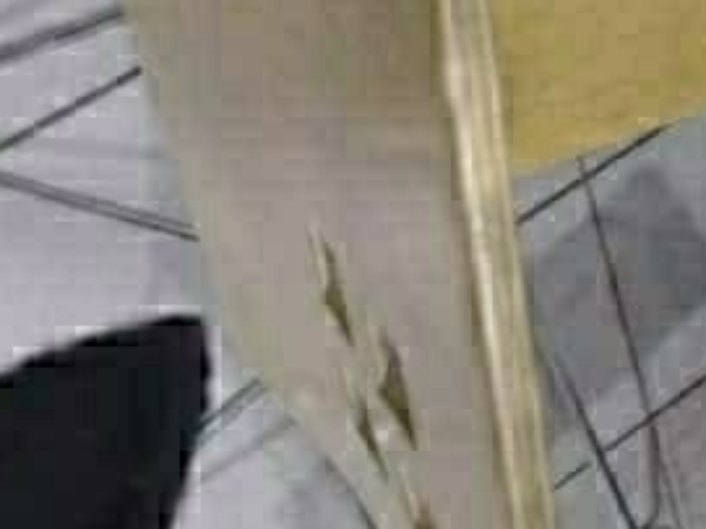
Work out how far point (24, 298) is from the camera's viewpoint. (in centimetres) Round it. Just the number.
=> 109
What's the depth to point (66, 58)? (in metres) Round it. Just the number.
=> 1.04
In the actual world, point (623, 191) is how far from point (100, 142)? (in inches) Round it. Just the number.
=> 17
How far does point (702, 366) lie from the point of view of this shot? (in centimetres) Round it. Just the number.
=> 142
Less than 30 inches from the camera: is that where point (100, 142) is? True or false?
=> False.
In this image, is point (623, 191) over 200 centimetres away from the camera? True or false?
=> False.
